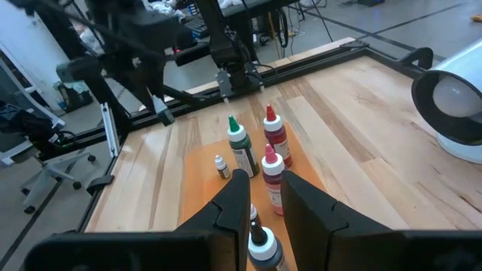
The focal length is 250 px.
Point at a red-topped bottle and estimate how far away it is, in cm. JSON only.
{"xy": [275, 131], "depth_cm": 38.3}
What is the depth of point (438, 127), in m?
0.34
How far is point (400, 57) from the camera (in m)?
0.58
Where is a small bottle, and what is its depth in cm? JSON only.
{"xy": [265, 248], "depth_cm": 22.3}
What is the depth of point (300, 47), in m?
3.26
